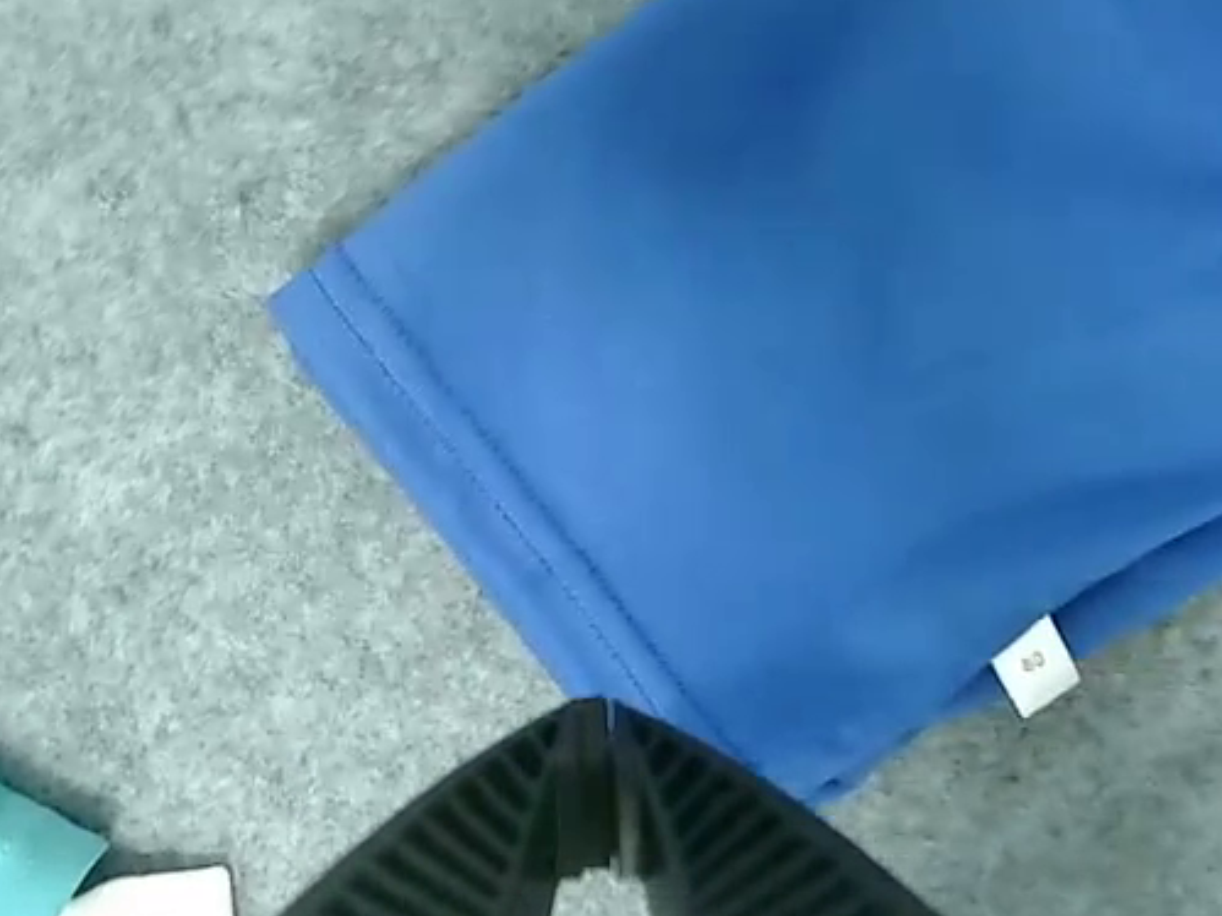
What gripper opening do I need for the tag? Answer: about 1.5 cm
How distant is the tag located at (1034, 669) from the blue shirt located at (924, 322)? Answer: about 7.5 cm
